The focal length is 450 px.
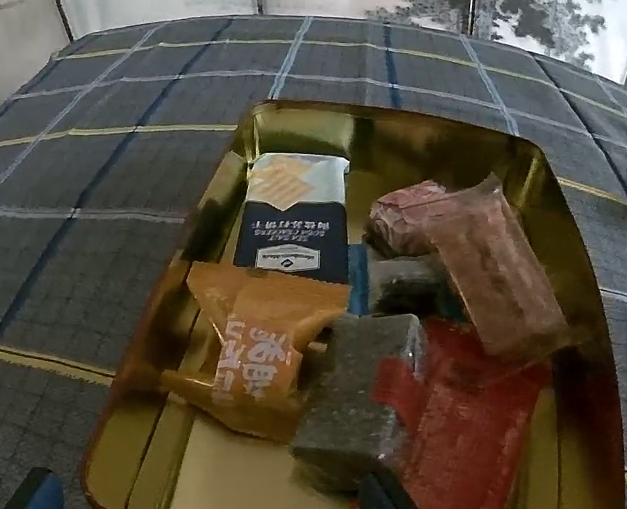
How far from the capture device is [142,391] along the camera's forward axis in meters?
0.148

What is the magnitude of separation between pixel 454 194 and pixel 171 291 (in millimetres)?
154

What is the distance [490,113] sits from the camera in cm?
37.6

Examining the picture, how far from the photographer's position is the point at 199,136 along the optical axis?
0.328 m

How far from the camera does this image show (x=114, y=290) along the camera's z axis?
220mm

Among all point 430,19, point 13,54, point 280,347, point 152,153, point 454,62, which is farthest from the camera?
point 13,54

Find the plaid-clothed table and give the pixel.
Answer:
[39,239]

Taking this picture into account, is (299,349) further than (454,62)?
No

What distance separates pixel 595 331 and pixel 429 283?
0.260 ft

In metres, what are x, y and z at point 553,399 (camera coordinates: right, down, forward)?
(0.117, 0.059, 0.183)

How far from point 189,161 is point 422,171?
0.157m

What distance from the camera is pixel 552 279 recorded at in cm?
21.4

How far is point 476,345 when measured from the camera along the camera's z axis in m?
0.184

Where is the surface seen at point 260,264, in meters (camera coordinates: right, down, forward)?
(-0.025, 0.005, 0.208)

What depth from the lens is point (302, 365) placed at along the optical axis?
6.48 inches

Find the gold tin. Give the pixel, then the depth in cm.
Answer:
[135,368], 14.1 cm

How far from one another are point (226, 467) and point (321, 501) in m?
0.040

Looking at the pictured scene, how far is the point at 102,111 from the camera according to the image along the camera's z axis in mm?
374

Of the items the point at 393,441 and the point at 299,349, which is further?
the point at 299,349
